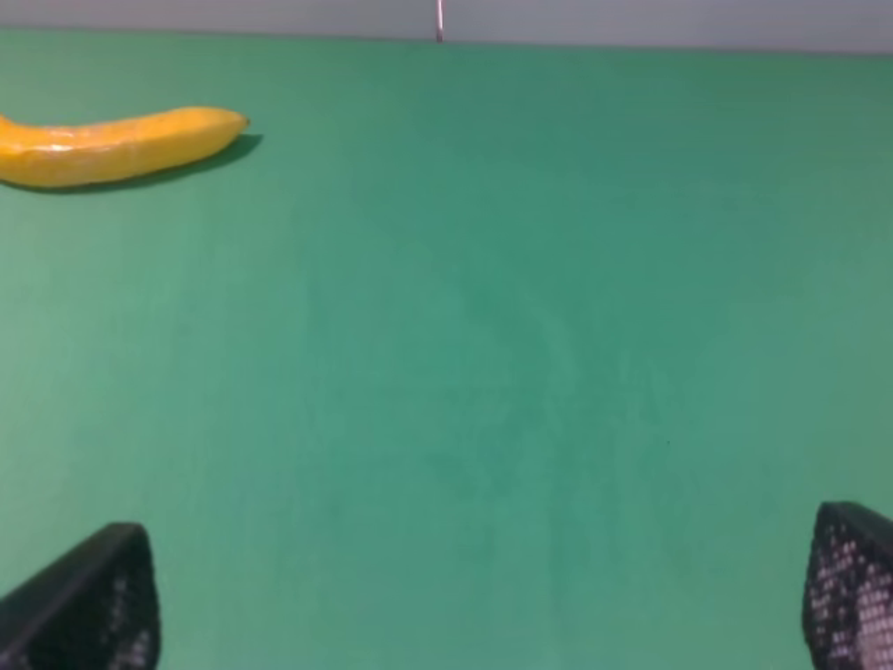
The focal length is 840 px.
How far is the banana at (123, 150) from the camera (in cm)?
53.6
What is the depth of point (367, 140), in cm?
58.3
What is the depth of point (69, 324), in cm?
47.5
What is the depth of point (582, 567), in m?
0.371
